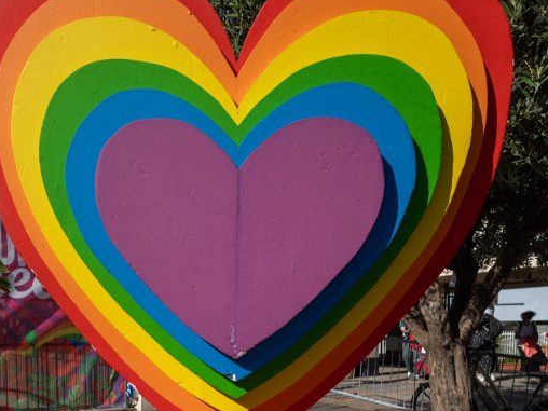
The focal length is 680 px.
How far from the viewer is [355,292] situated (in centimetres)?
354

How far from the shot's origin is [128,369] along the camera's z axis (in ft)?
11.9

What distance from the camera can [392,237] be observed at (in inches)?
138

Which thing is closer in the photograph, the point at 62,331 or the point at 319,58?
the point at 319,58

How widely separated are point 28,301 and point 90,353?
1337mm

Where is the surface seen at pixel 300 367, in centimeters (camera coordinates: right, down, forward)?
(14, 85, 356)

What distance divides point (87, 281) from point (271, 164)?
3.82ft

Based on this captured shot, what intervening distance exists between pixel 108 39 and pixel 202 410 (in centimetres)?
204

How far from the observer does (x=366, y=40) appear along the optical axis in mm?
3523

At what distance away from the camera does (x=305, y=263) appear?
340 centimetres

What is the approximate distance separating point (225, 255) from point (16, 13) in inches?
68.6

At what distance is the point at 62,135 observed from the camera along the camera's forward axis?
11.6ft

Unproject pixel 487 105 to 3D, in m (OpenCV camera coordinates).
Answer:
(1.10, -0.52, 3.57)

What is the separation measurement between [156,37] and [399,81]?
1296 mm

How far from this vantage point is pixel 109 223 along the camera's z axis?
3.46 m

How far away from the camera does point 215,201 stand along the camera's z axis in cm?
346

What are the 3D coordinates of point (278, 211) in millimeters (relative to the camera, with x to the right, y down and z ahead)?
(24, 33, 3448)

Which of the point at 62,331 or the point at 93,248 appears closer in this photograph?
the point at 93,248

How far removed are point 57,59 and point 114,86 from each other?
35 cm

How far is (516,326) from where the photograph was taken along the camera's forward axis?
20.6m
